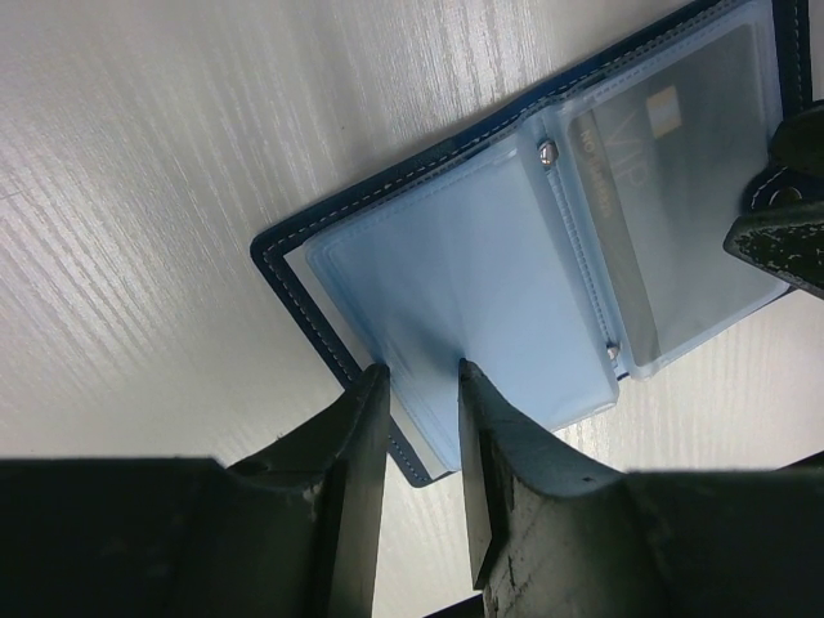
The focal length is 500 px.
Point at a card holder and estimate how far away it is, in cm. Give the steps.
Location: (547, 251)
Edges: (336, 373), (767, 142)
Span in pixels = √((767 − 336)² + (373 − 142)²) = 489 px
Physical span ≈ 13.9 cm
Depth = focal length × physical span / span in pixels = 500 × 13.9 / 489 = 14.2 cm
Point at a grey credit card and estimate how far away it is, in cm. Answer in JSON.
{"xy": [671, 151], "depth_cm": 13.4}
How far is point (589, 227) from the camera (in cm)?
13.8
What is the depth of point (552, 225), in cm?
13.5
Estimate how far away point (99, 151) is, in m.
0.11
